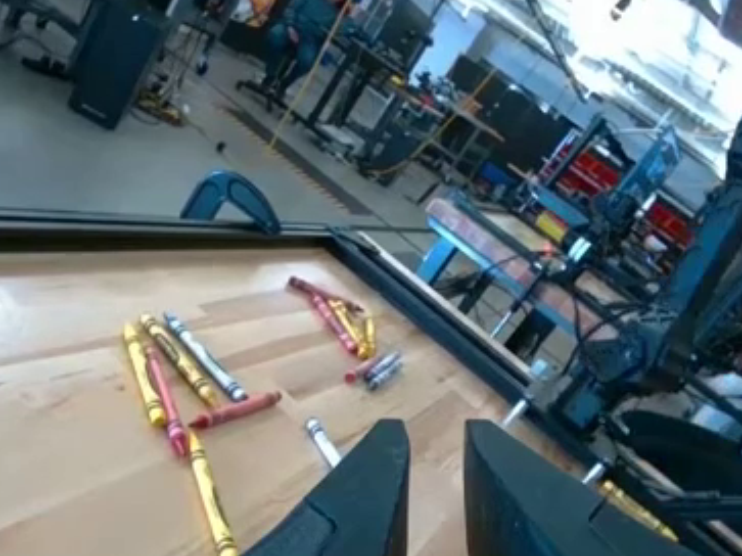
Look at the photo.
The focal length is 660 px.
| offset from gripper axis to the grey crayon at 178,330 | 151 mm to the left, 95 mm down |
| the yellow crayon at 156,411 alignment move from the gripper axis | 139 mm to the left, 113 mm down |
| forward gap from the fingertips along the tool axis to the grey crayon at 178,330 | 336 mm |
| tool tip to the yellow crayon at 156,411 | 302 mm |
